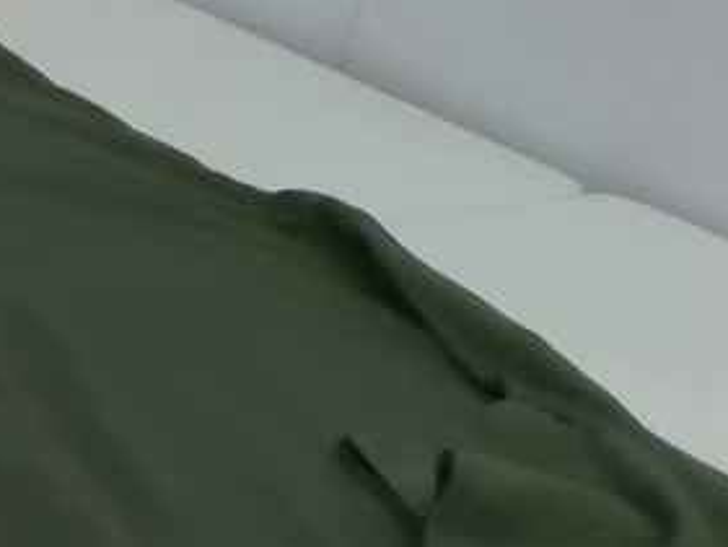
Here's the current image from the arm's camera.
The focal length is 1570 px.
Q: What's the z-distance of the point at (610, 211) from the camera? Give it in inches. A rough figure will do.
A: approximately 35 inches
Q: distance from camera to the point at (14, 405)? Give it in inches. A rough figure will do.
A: approximately 18 inches
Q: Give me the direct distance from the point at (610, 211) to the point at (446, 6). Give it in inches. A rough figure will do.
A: approximately 7 inches
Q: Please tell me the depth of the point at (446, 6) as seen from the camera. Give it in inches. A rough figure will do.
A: approximately 39 inches
